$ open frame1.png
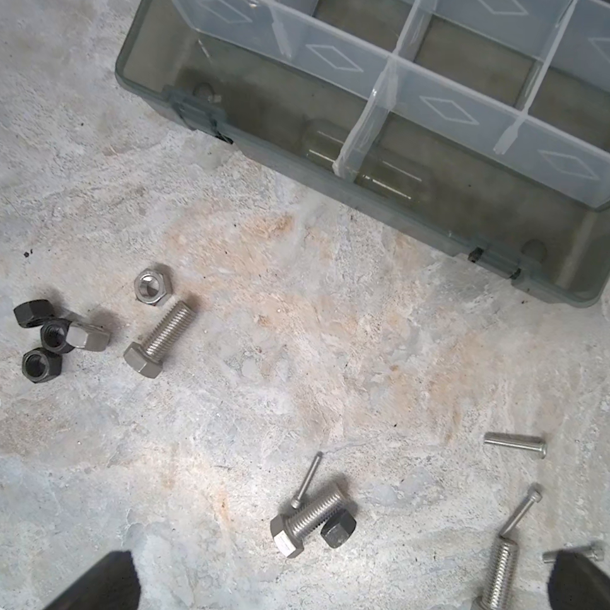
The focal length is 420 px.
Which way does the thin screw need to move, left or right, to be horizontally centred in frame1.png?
left
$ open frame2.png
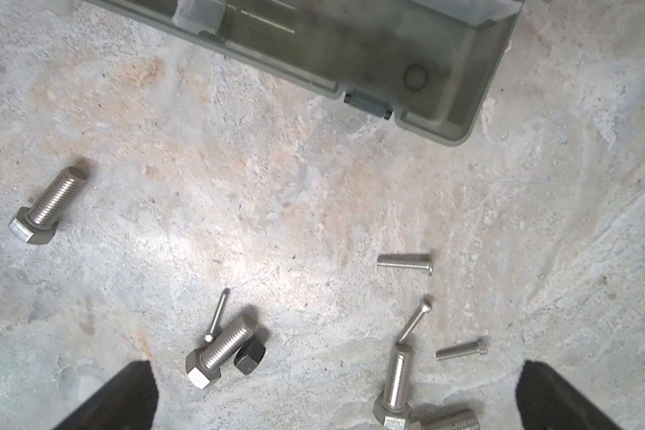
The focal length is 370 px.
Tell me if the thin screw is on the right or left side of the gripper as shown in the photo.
left
